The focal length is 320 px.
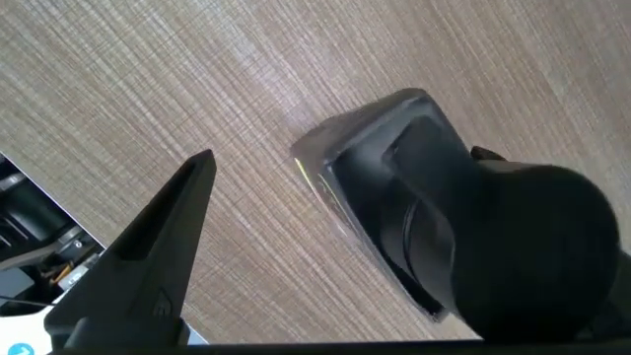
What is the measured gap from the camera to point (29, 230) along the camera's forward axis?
2.256ft

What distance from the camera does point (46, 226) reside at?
69.4 centimetres
